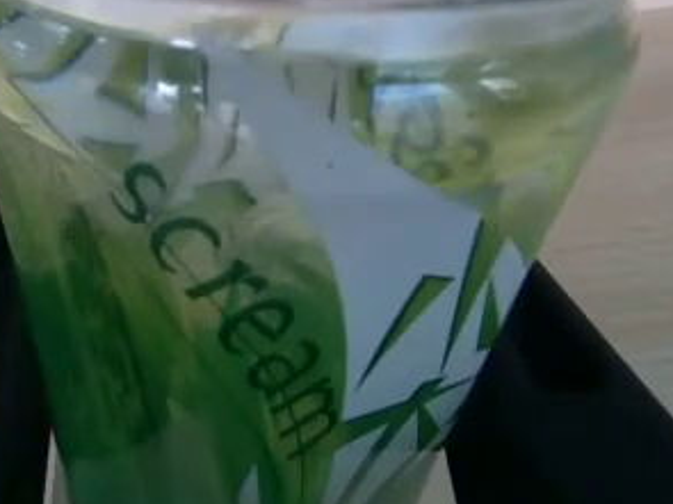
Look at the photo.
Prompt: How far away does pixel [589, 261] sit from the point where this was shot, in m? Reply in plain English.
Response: The depth is 0.318 m.

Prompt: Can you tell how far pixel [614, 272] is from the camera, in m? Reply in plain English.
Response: That's 0.314 m.

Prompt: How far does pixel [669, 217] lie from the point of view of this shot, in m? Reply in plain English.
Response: The depth is 0.342 m.

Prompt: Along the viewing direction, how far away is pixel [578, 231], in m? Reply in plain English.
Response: It's roughly 0.333 m from the lens.

